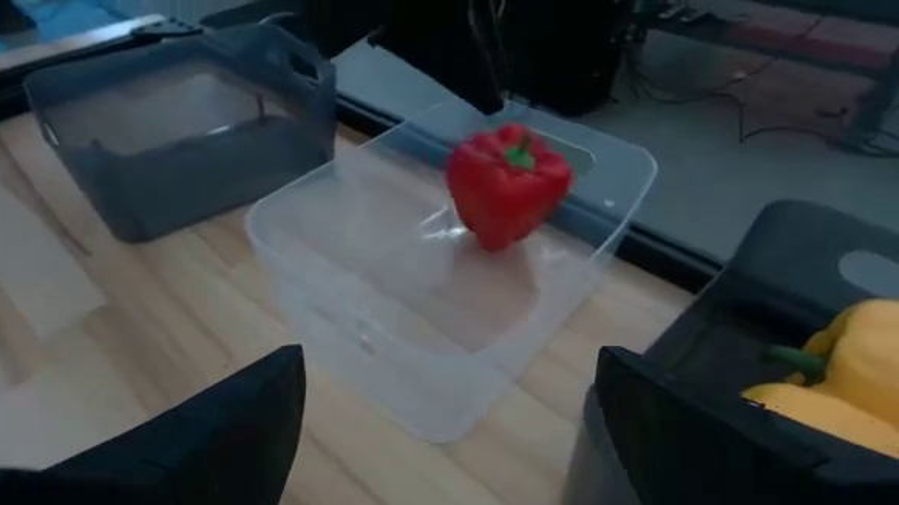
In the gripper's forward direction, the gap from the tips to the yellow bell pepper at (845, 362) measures 8.1 cm.
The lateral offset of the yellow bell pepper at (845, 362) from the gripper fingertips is 16.5 cm to the right.
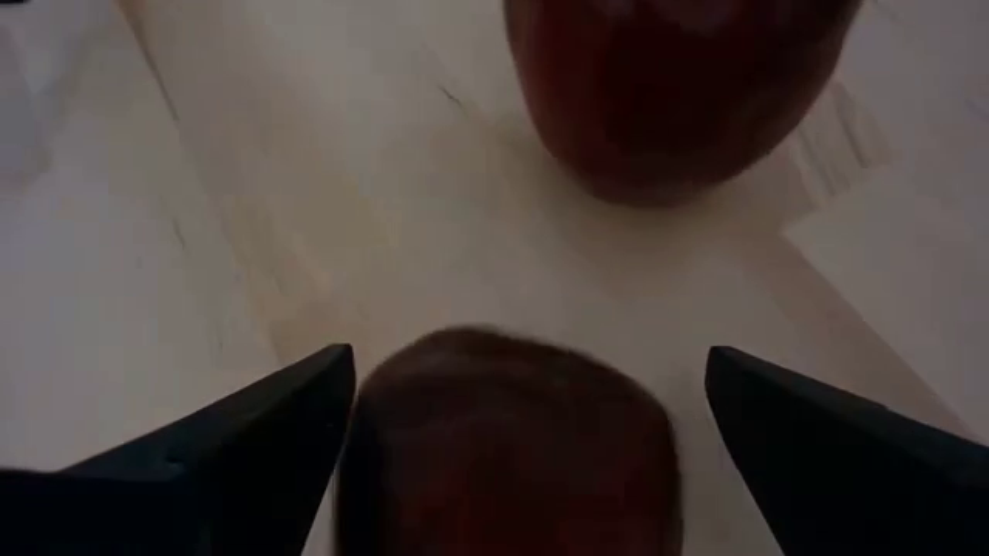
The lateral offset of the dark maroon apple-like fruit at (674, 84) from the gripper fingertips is 2.0 cm to the right.
